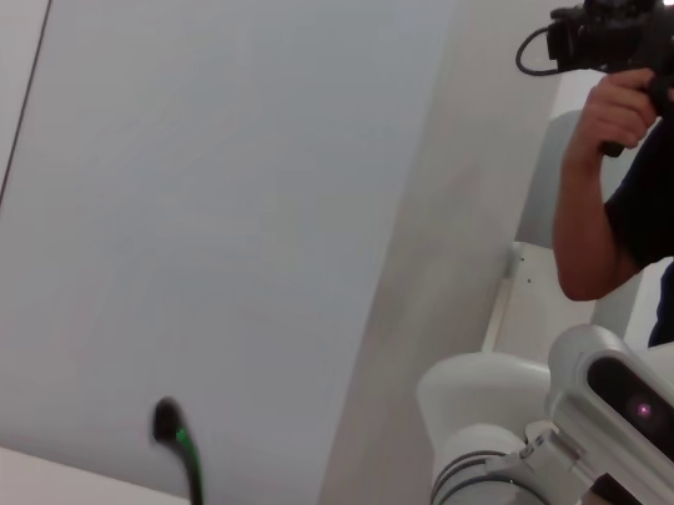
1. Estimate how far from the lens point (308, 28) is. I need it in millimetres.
756 millimetres
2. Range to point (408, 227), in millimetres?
1631 millimetres
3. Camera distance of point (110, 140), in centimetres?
74.1 centimetres
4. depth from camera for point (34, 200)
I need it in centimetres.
73.7 centimetres
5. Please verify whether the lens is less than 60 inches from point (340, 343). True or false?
true
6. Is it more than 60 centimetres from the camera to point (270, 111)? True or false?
true
